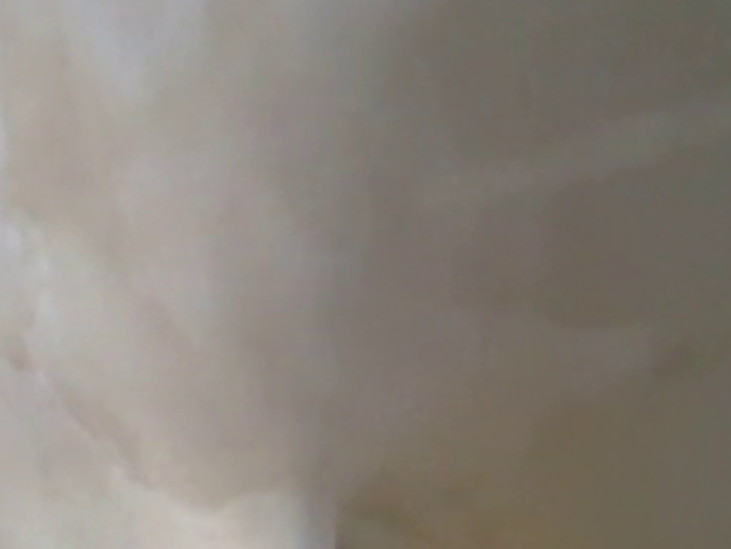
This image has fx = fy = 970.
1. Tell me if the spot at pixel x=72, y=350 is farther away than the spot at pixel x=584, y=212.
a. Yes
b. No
a
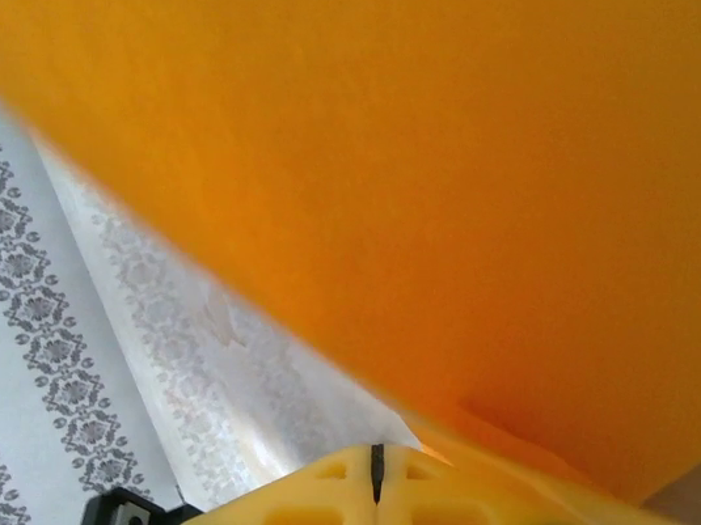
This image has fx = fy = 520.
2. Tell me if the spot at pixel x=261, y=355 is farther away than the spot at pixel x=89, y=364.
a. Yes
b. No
b
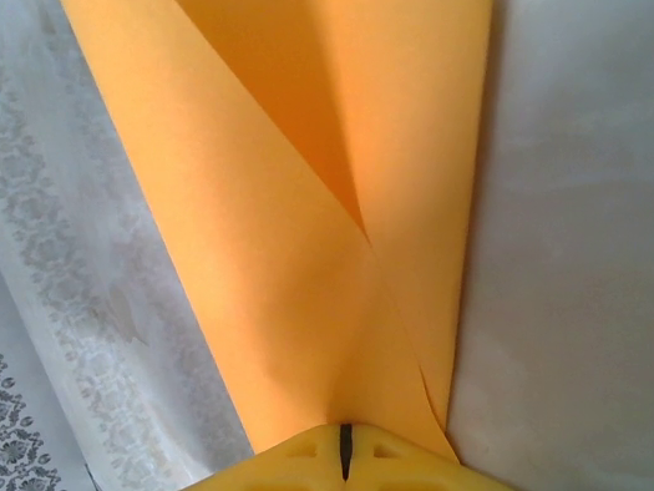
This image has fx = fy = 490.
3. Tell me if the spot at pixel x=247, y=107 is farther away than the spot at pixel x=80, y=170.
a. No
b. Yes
a
